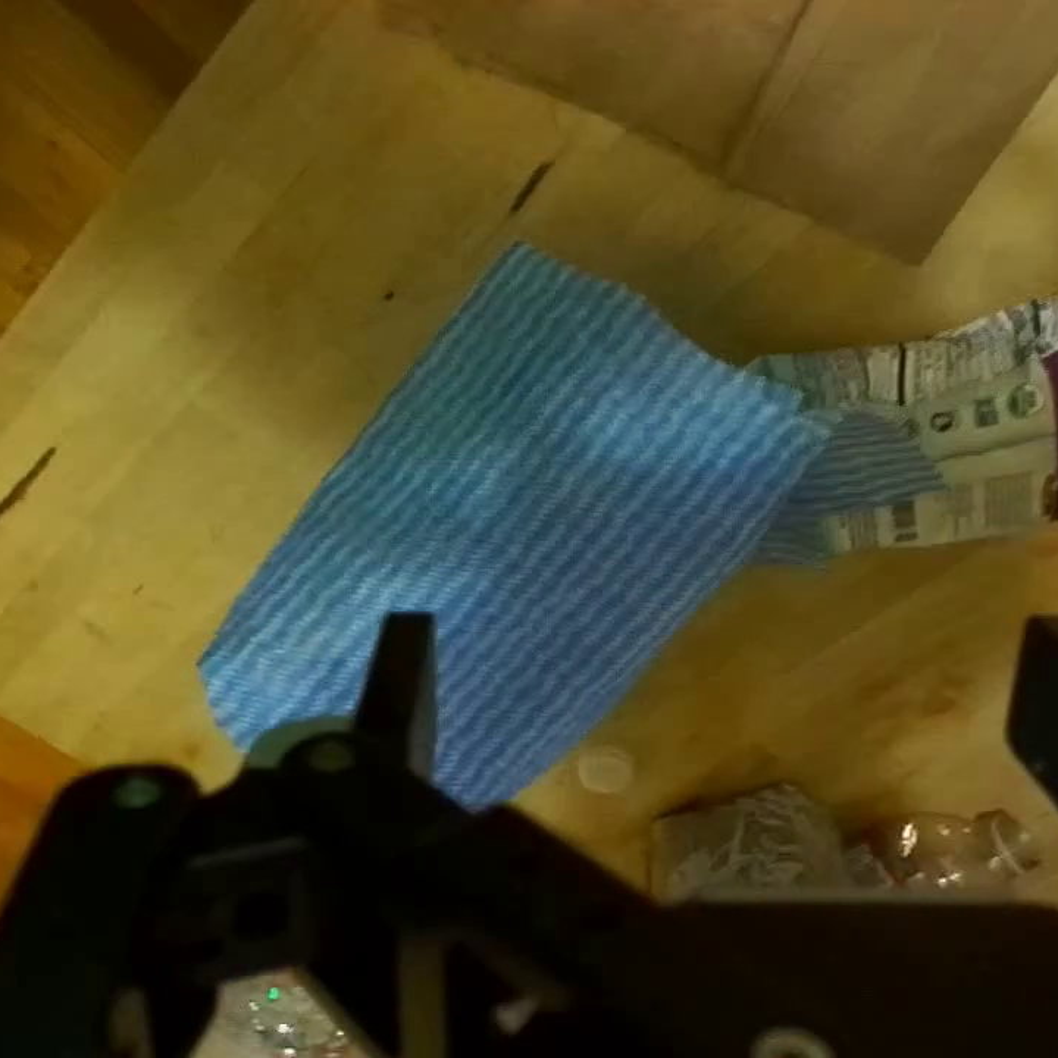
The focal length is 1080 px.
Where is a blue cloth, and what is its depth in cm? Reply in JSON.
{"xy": [563, 479], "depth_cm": 31.4}
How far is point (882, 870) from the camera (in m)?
0.533
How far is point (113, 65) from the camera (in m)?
1.246
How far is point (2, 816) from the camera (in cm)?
202.0
